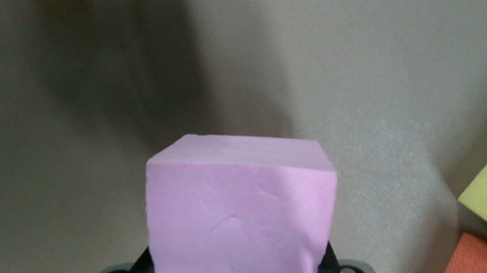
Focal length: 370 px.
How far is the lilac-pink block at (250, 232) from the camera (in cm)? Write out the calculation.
Actual size ~ 5.7 cm
Endpoints: (149, 232), (329, 232)
Size in pixels = 329 - 149 = 180 px
Distance = focal length * actual size / size in pixels = 370 * 5.7 / 180 = 11.7 cm
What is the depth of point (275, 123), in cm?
21.3
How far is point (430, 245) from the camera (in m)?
0.215
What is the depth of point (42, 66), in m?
0.216
